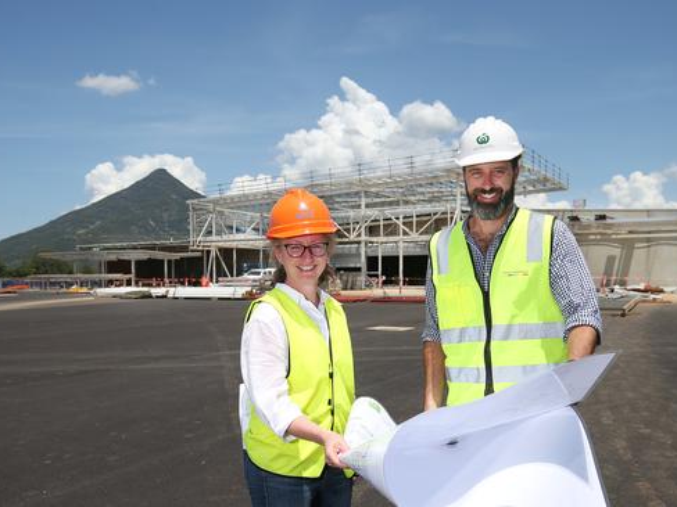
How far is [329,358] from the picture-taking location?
2.23 metres

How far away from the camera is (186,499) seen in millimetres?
4192

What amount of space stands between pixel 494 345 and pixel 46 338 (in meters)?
14.5

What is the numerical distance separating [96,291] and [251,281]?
10099 mm

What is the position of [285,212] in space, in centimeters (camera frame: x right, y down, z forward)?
(-21, -17, 229)

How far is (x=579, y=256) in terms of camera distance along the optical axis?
2.19 m

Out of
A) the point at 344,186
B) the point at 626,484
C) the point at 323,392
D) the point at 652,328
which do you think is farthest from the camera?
the point at 344,186

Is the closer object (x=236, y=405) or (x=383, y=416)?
(x=383, y=416)

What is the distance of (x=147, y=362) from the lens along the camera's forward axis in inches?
407

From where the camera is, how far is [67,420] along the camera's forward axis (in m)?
6.53

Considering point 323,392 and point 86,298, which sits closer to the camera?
point 323,392

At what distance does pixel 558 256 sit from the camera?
2.21 metres

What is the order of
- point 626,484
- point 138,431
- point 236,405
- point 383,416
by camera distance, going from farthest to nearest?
point 236,405 > point 138,431 > point 626,484 > point 383,416

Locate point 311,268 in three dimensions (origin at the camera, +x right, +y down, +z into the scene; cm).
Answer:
(-11, 6, 231)

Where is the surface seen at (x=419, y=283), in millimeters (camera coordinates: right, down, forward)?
(5873, 2150, 40333)

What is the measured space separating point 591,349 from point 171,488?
140 inches

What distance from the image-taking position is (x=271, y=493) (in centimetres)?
218

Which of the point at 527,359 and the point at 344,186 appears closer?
the point at 527,359

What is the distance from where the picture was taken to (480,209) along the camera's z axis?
7.79 ft

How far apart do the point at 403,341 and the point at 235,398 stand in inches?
220

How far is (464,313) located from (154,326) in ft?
51.8

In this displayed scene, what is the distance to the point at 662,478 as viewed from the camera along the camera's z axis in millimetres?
4285

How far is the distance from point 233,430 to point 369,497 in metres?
2.17
